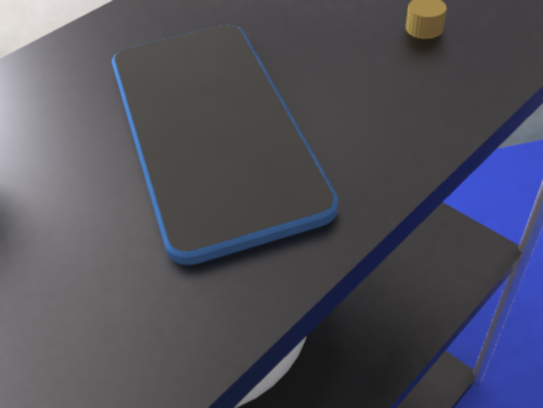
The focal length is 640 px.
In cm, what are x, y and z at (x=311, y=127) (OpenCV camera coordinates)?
(2.0, -3.9, 32.2)

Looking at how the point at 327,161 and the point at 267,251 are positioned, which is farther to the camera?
the point at 327,161

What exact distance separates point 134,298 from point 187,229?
36mm

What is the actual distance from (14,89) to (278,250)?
19.0 centimetres

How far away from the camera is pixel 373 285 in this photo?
515 mm

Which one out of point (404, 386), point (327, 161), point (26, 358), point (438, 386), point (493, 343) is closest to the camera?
point (26, 358)

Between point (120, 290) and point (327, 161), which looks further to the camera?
point (327, 161)

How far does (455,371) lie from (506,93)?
0.44 meters

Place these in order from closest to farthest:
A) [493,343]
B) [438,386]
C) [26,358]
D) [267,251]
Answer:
[26,358] < [267,251] < [493,343] < [438,386]

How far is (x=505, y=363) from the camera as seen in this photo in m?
0.71

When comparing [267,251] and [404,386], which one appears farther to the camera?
[404,386]

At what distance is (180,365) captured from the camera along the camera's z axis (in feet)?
0.78

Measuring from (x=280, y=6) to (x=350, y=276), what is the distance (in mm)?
207

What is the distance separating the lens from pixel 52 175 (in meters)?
0.31

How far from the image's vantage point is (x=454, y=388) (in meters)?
0.68

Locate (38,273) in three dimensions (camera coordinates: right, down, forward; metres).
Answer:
(-0.098, 0.029, 0.270)

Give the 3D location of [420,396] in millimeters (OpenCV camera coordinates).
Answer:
(158, 204, 677)

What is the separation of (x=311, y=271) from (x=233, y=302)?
34 mm

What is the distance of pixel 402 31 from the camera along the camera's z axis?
37.4 centimetres

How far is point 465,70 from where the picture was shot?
1.135 feet

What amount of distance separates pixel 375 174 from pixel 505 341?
0.52 meters

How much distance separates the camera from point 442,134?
1.026 ft

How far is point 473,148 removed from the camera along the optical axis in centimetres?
30.5
